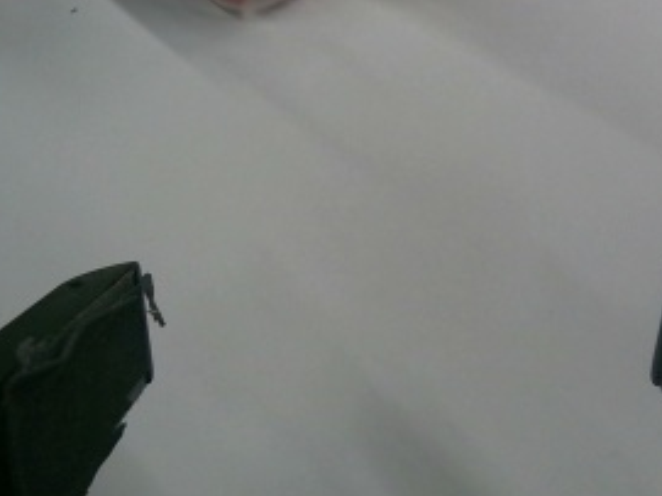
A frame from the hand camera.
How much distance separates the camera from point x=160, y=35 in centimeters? Point x=160, y=35 sits about 26.0 cm away.
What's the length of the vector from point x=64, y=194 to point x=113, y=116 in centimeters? 4.3 cm or so.
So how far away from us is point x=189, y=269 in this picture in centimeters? Around 18.8 cm.
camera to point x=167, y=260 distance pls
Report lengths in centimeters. It's about 19.1 cm away.
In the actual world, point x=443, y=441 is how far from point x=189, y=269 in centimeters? Approximately 10.2 cm.
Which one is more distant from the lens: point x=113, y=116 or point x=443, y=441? That's point x=113, y=116.
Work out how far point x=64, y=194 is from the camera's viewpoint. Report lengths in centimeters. The depth is 20.7 cm.
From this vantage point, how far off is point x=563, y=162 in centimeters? It's 21.7 cm away.
